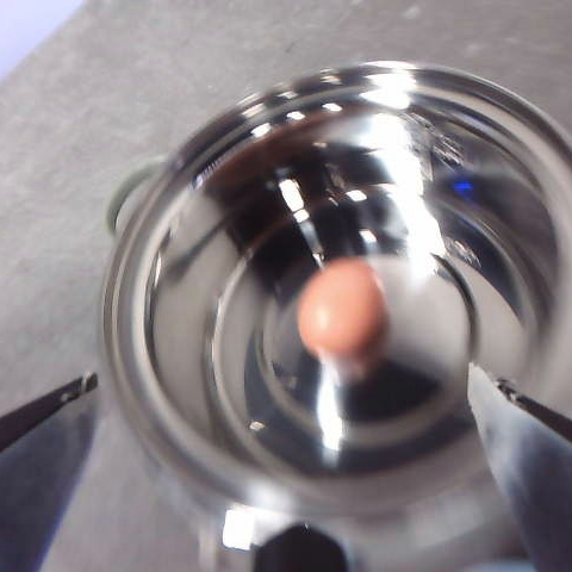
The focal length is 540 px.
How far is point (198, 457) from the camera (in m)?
0.227
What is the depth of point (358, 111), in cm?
29.0
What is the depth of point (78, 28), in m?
0.659
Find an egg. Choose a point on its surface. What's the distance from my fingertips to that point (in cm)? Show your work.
Where the fingertips would meet: pixel (291, 388), depth: about 13.4 cm
Egg: pixel (342, 312), depth: about 28.5 cm
Forward = object depth - fingertip depth = 28.5 - 13.4 = 15.1 cm
Right of the fingertips: about 2.7 cm
Down from the fingertips: about -1.1 cm
Total distance = sqrt(forward^2 + right^2 + down^2) = sqrt(15.1^2 + 2.7^2 + (-1.1)^2) = 15.4 cm
